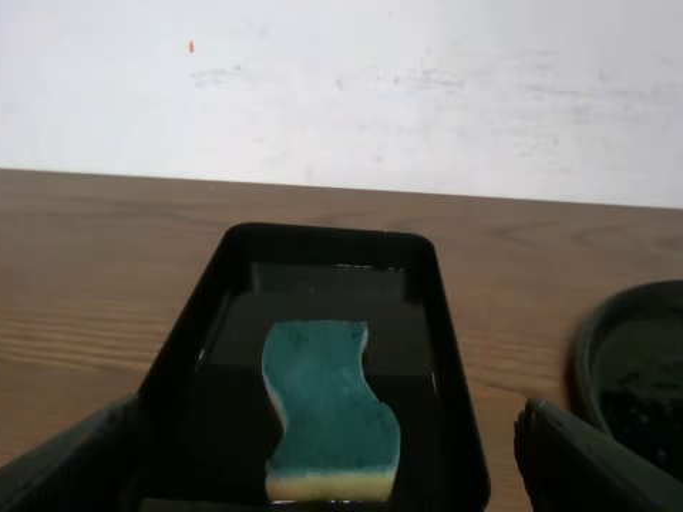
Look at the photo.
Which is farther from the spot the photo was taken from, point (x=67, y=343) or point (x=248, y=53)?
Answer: point (x=248, y=53)
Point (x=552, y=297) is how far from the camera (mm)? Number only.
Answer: 425
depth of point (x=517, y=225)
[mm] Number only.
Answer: 548
